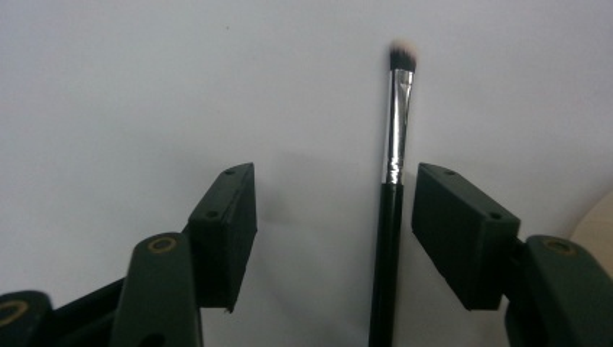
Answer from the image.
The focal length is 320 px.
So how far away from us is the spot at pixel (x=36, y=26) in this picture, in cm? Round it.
13 centimetres
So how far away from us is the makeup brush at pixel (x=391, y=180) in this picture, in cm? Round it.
11 centimetres
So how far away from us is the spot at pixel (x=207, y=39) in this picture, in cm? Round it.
12 centimetres
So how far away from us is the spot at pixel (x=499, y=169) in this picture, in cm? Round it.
11 centimetres
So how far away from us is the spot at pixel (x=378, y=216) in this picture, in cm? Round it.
11 centimetres
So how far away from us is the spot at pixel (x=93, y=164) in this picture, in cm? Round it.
12 centimetres
